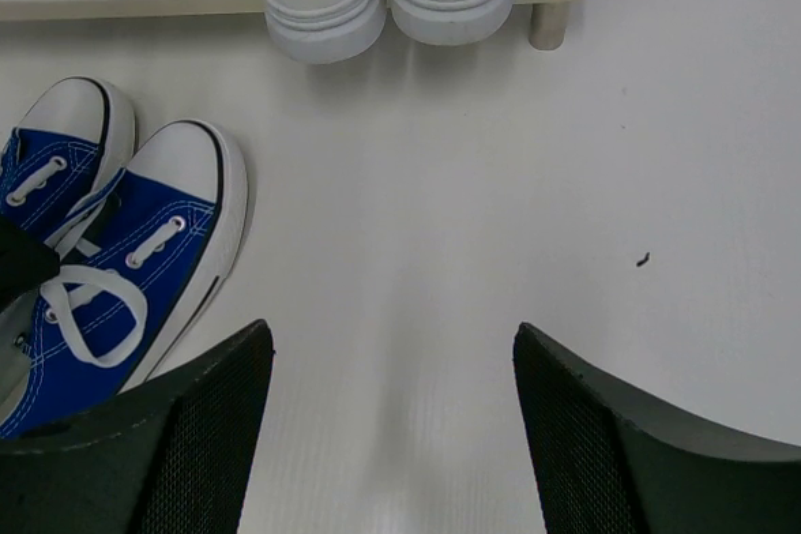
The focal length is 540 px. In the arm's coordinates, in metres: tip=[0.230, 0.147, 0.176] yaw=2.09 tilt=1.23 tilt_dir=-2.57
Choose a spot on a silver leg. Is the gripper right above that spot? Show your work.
Silver leg: pixel (548, 18)
Spot straight below the gripper: (439, 404)
Error right in the picture ≈ 0.079 m
Error up in the picture ≈ 0.237 m
Picture right, in the arm's axes = (cos(yaw), sin(yaw)) = (cos(2.09), sin(2.09)) = (-0.496, 0.868)
Picture up, in the arm's axes = (-sin(yaw), cos(yaw)) = (-0.868, -0.496)
Move = error right × picture right + error up × picture up = 0.079 × (-0.496, 0.868) + 0.237 × (-0.868, -0.496) = (-0.245, -0.049) m
Target = tip + move = (0.230, 0.147) + (-0.245, -0.049) = (-0.015, 0.098) m
Distance to move = √((-0.245)² + (-0.049)²) = 0.250 m
Lined up (within 0.02 m)? 0.250 ≥ 0.02, so no
